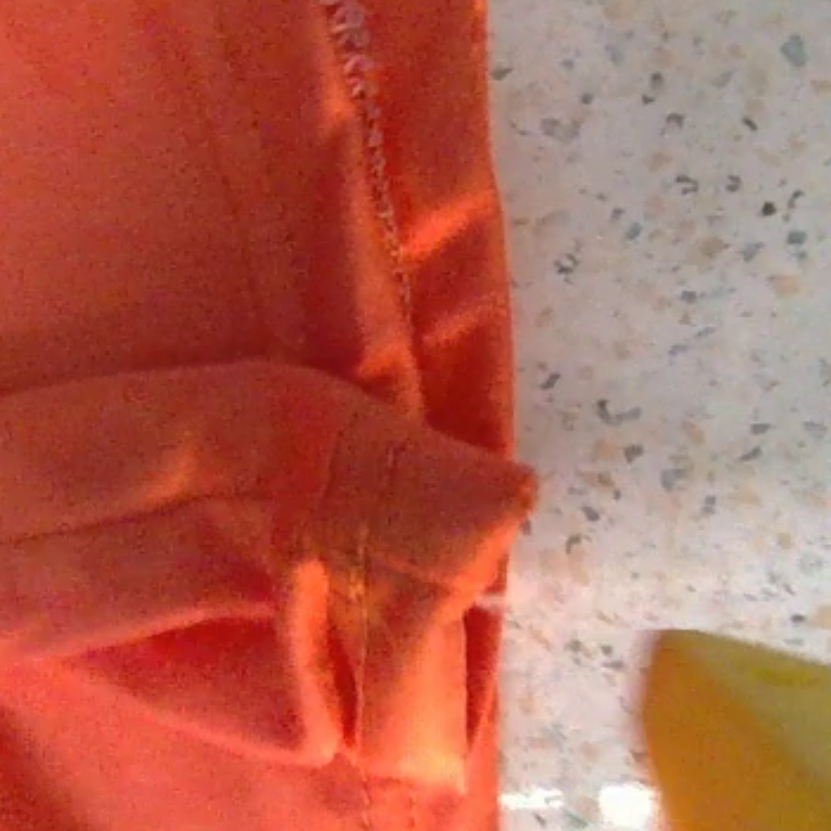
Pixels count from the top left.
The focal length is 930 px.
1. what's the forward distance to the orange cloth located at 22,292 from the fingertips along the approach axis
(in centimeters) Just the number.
4.1
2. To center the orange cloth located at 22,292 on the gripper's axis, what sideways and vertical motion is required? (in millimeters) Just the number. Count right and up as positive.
[-36, 25]
